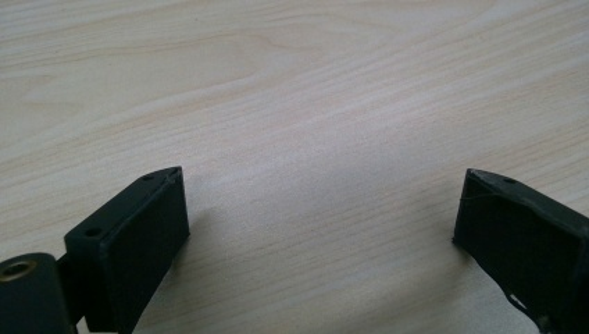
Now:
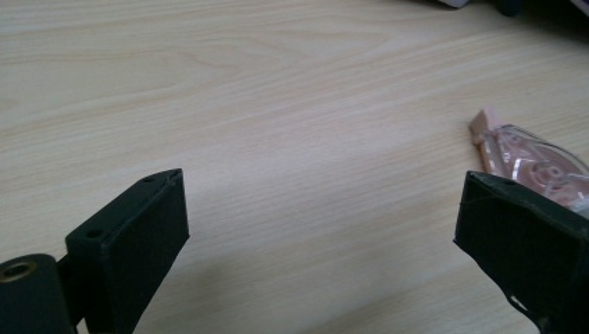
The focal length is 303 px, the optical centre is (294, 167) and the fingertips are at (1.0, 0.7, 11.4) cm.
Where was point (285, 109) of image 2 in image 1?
[388, 96]
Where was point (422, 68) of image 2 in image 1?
[547, 36]
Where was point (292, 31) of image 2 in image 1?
[377, 1]
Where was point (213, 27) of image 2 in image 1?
[284, 3]
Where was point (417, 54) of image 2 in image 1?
[536, 19]
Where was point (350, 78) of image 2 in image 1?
[459, 54]
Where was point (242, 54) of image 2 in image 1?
[324, 34]
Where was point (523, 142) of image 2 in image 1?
out of view
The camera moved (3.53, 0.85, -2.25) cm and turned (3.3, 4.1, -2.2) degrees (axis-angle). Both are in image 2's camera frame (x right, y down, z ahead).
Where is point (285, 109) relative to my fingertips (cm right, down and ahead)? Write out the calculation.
Same point in image 1: (388, 96)
Lens distortion: small
Without the rotation = (388, 96) rotated by (-3.3, -4.1, 2.2) degrees = (366, 118)
Shift in x = 366 − 285 = 81 px
Pixels from centre = 366 − 294 = 72 px
Depth = (focal length × move right − pixels from centre × move ahead) ÷ shift = (303 × 3.53 − 72 × (-2.25)) ÷ 81 = (1069.59 − (-162)) ÷ 81 = 1231.59 ÷ 81 = 15.2 cm
Right of the camera = (x − centre x) × depth ÷ focal length = (285 − 294) × 15.2 ÷ 303 = -0.5 cm
Down from the camera = (y − centre y) × depth ÷ focal length = (109 − 167) × 15.2 ÷ 303 = -2.9 cm
Offset = (right, down, depth) − fingertips = (-0.5, -2.9, 15.2) − (1.0, 0.7, 11.4) = (-1.5, -3.6, 3.8) cm
Between the fingers? no
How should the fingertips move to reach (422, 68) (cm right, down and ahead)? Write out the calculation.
Same point in image 1: (547, 36)
Lens distortion: small
Without the rotation = (547, 36) rotated by (-3.3, -4.1, 2.2) degrees = (512, 71)
Shift in x = 512 − 422 = 90 px
Pixels from centre = 512 − 294 = 218 px
Depth = (focal length × move right − pixels from centre × move ahead) ÷ shift = (303 × 3.53 − 218 × (-2.25)) ÷ 90 = (1069.59 − (-490.5)) ÷ 90 = 1560.09 ÷ 90 = 17.3 cm
Right of the camera = (x − centre x) × depth ÷ focal length = (422 − 294) × 17.3 ÷ 303 = 7.3 cm
Down from the camera = (y − centre y) × depth ÷ focal length = (68 − 167) × 17.3 ÷ 303 = -5.7 cm
Offset = (right, down, depth) − fingertips = (7.3, -5.7, 17.3) − (1.0, 0.7, 11.4) = (6.3, -6.4, 5.9) cm
Between the fingers? no
